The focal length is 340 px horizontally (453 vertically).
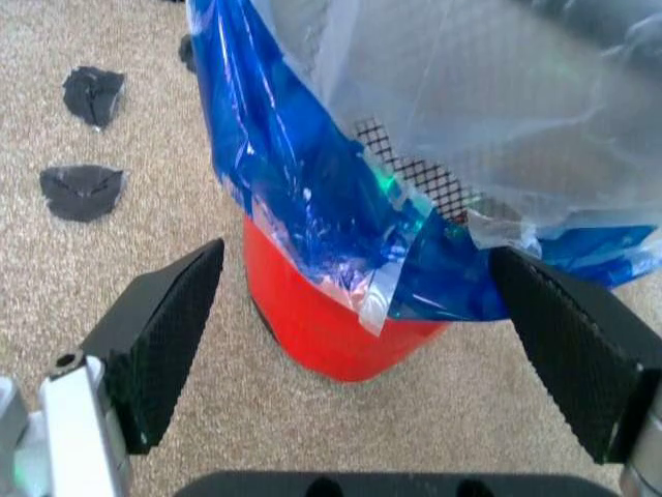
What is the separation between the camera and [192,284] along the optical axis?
10.1 cm

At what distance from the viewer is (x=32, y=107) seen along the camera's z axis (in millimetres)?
311

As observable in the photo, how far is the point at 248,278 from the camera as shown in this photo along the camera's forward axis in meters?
0.29

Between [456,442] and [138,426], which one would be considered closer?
[138,426]

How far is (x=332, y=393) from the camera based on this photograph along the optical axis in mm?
284

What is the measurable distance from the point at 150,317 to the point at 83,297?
9.13 inches

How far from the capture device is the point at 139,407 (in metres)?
0.08

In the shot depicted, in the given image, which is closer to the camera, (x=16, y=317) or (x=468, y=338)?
(x=16, y=317)

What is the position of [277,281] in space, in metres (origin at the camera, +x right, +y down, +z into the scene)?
(-0.036, 0.016, 0.240)

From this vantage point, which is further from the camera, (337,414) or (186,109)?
(186,109)

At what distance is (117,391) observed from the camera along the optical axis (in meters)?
0.07

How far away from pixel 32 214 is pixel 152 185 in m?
0.09

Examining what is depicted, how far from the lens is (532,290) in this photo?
99 millimetres

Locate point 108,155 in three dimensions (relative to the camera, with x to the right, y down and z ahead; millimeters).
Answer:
(-208, -68, 313)

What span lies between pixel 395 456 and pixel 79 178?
32.8 cm

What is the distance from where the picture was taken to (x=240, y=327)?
0.937ft

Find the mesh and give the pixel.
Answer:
[415, 171]

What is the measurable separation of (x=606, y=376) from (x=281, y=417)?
0.23m
